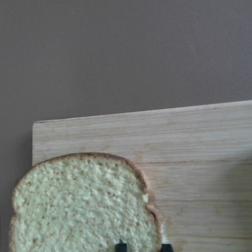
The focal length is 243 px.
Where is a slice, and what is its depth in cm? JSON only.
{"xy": [79, 205], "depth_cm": 16.0}
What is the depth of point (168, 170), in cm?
17.2
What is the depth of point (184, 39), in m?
0.199
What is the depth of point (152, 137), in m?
0.179
